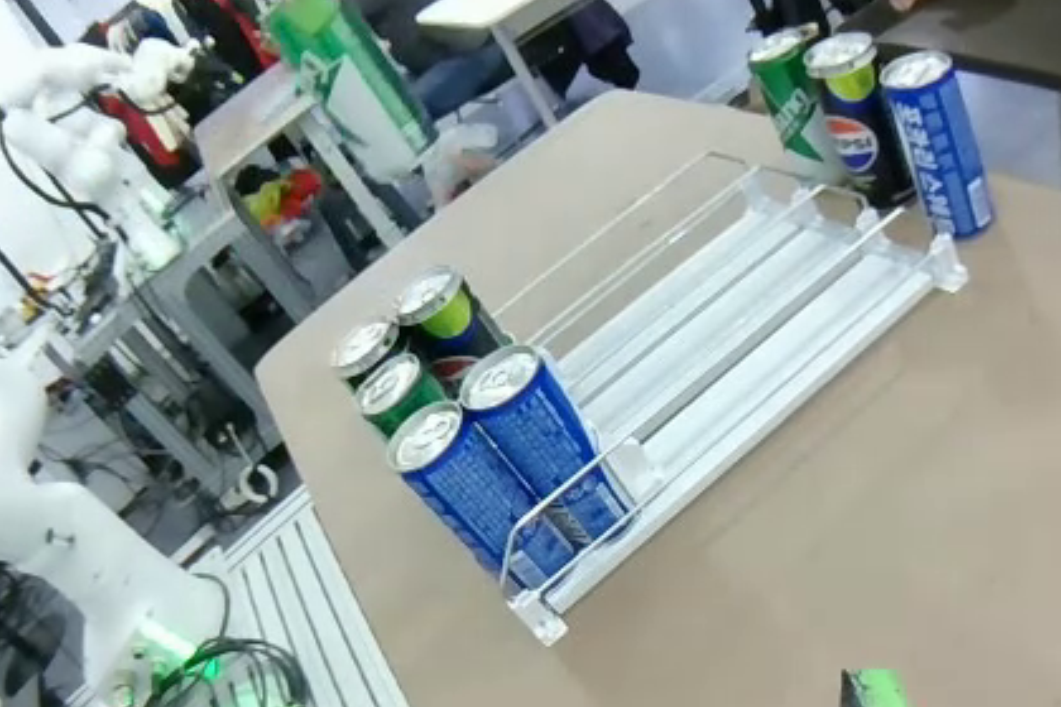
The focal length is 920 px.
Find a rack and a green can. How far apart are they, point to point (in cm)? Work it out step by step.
Rack: at (688, 347), depth ≈ 68.0 cm
Green can: at (402, 385), depth ≈ 55.7 cm
Difference in the image plane ≈ 18.9 cm
Depth difference = 68.0 - 55.7 = 12.3 cm
Distance = √(difference in the image plane² + depth difference²) = √(18.9² + 12.3²) = 22.5 cm
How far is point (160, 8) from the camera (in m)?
3.107
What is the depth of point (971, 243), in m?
0.624
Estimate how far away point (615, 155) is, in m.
0.989
